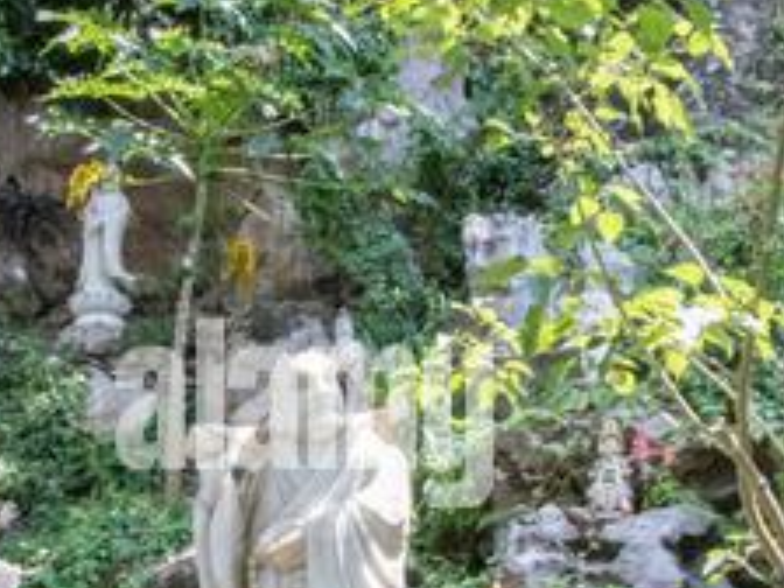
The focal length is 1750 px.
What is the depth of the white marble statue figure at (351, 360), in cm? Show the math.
Edge pixels: (343, 308), (359, 411)
Actual size ≈ 39.8 cm
Apparent size = sqrt((359 - 343)^2 + (411 - 308)^2) = 104 px
Distance = focal length * actual size / apparent size = 1750 * 39.8 / 104 = 669.7 cm
